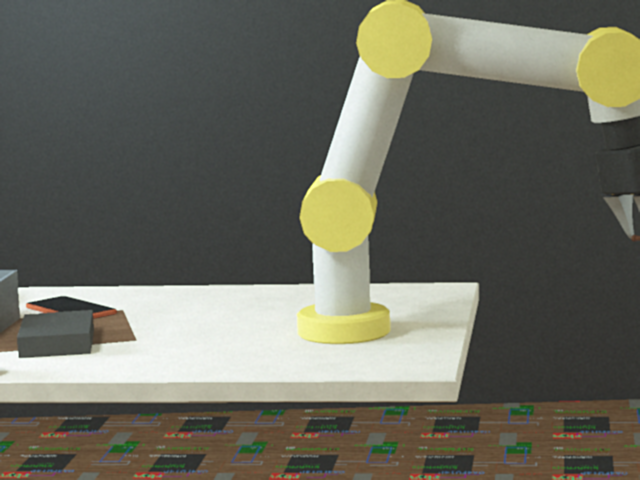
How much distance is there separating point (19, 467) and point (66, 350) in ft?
7.70

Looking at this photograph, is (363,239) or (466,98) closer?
(363,239)

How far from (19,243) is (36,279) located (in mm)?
117

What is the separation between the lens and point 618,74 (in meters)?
2.35

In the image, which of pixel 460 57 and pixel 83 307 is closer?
pixel 460 57

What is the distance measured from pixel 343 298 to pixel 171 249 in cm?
265.7

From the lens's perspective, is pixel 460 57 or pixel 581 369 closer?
pixel 460 57

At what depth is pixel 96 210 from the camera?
5050mm

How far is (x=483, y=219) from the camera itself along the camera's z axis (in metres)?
5.02

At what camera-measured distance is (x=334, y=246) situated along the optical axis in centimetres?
241.9

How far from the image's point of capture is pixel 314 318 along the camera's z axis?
2.45 metres

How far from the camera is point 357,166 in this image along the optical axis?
95.02 inches

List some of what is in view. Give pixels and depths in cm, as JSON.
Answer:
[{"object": "phone", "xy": [70, 305], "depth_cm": 272.1}]

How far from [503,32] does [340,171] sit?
29.4 cm

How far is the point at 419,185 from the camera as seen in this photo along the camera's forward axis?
5006 mm

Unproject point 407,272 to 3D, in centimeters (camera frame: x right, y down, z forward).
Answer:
(25.4, 9.4, 505.4)

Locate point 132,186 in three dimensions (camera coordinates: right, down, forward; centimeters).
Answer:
(-54.2, -15.5, 503.4)

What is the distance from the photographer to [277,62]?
4.96 m
